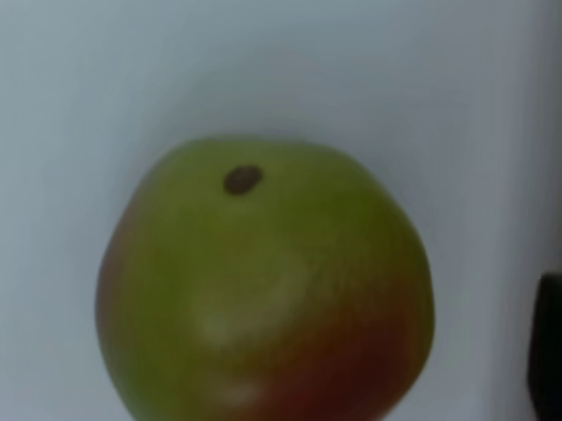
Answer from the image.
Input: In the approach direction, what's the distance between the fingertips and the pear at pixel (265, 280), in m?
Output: 0.019 m.
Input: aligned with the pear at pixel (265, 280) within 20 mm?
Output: Yep.
